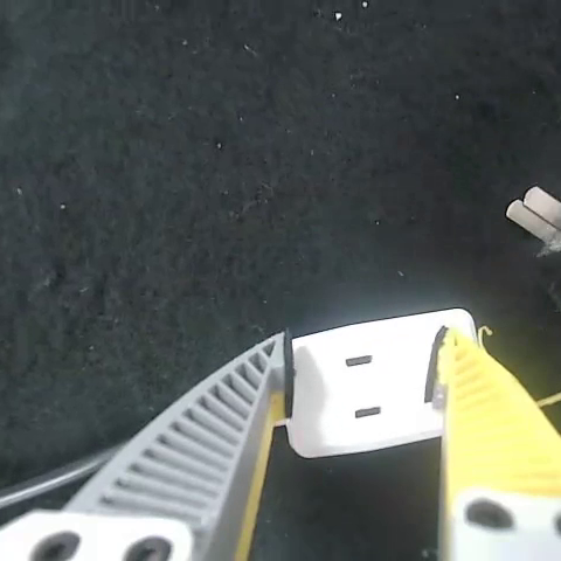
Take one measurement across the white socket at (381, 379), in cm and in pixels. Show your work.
Actual size ~ 2.9 cm
Edge pixels: (372, 320), (392, 447)
Size in the image = sqrt((392 - 372)**2 + (447 - 320)**2) = 129 px
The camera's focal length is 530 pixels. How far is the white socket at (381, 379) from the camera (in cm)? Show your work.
Distance = focal length * actual size / size in the image = 530 * 2.9 / 129 = 11.9 cm
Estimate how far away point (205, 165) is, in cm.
14.5
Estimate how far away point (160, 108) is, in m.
0.146
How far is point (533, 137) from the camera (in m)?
0.160
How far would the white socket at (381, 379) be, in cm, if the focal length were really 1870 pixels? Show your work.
Distance = focal length * actual size / size in the image = 1870 * 2.9 / 129 = 42.0 cm
